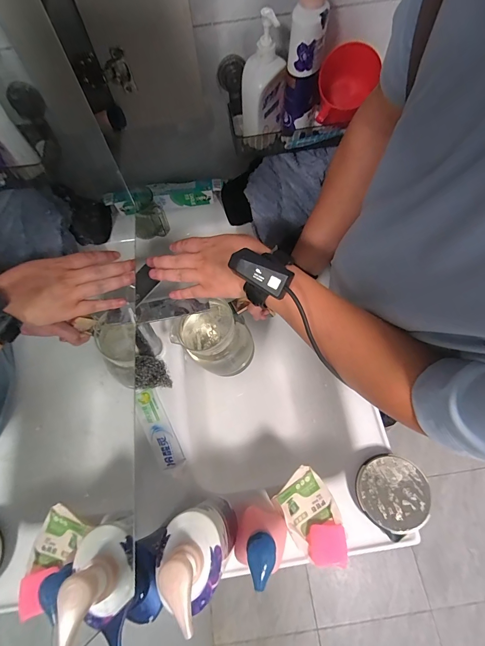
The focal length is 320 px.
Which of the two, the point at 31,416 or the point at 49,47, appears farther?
the point at 31,416

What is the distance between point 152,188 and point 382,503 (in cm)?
75.4

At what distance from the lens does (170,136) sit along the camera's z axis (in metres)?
0.619

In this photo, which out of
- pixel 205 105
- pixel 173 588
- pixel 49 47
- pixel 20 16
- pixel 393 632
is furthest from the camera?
pixel 393 632

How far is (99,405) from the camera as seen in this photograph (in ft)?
2.348

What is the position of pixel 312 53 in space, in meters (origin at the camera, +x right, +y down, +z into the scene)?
(0.107, -0.413, 0.484)

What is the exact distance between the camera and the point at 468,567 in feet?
3.771

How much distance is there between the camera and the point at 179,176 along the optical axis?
716 mm

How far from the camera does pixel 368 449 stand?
0.548 m

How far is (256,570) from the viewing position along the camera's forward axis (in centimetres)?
36.1

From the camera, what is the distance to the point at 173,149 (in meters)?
0.648

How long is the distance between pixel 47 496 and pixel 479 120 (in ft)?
2.584

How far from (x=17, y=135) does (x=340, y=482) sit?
2.669 ft

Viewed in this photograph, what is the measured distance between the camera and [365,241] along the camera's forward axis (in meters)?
0.371

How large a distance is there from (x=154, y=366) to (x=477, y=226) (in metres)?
0.514

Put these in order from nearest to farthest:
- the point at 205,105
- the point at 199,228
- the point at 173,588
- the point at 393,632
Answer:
the point at 173,588
the point at 205,105
the point at 199,228
the point at 393,632

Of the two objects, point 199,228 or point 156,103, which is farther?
point 199,228

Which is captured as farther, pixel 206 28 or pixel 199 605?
pixel 206 28

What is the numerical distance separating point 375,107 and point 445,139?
0.193 m

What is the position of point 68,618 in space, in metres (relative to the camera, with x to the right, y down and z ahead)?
(-0.143, 0.244, 0.261)

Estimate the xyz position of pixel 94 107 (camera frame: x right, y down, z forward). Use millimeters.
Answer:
(-237, -346, 508)

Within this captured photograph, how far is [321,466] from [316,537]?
105 millimetres

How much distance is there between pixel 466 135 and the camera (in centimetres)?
23.8
